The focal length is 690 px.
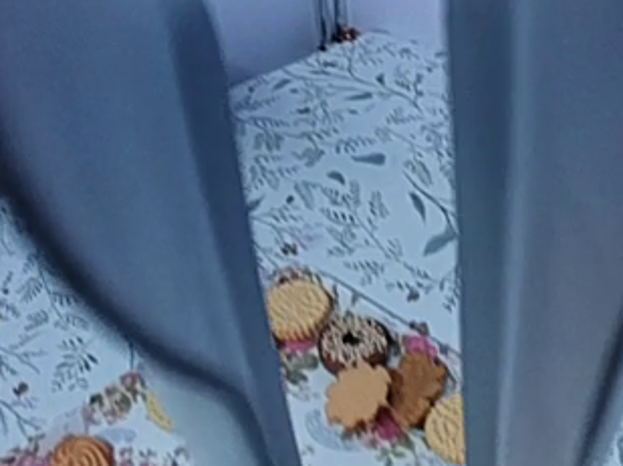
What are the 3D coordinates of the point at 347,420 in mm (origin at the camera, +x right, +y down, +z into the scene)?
(19, 106, 380)

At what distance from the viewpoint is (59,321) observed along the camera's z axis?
0.491 metres

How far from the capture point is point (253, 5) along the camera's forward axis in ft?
2.636

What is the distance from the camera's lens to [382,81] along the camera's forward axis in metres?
0.725

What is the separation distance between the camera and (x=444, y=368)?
40.4 cm

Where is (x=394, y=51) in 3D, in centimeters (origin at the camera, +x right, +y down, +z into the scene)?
(9.6, -21.4, 78.6)

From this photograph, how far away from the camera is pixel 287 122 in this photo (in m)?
0.679

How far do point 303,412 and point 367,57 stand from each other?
19.20 inches

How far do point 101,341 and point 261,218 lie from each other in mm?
167

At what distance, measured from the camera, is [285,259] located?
52.0cm

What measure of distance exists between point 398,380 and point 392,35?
0.537 meters

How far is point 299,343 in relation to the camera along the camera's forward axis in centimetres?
44.5

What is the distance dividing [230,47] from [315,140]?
0.239 m

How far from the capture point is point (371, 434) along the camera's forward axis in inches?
15.16

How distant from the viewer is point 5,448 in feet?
1.325

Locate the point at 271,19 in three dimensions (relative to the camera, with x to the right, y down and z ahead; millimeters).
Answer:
(-54, -266, 832)
